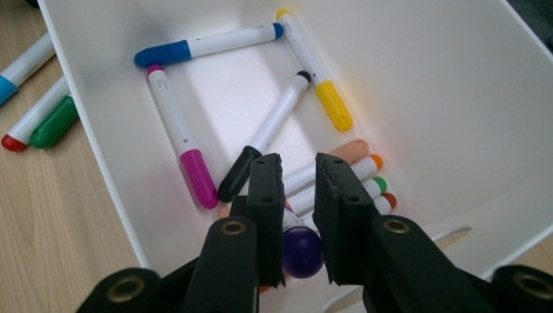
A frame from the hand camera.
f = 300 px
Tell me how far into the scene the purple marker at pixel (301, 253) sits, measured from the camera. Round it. 0.09 metres.
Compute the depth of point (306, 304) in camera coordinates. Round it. 0.22 metres.
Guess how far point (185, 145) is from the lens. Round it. 0.24 metres.
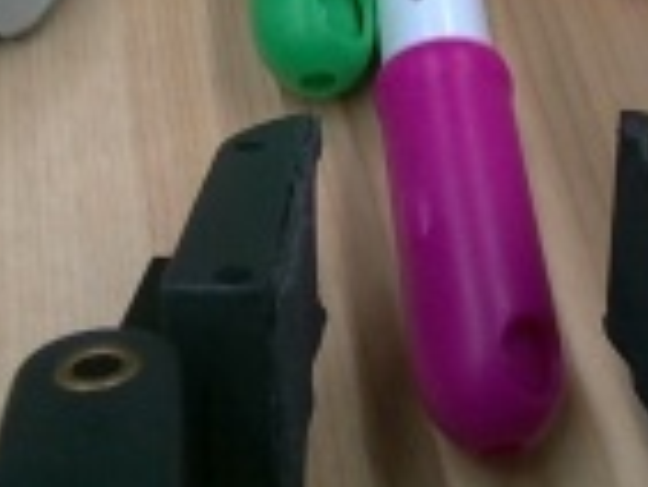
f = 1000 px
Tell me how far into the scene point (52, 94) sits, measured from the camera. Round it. 0.14 metres.
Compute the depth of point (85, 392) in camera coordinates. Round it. 0.06 metres.
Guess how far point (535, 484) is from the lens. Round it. 0.11 metres.
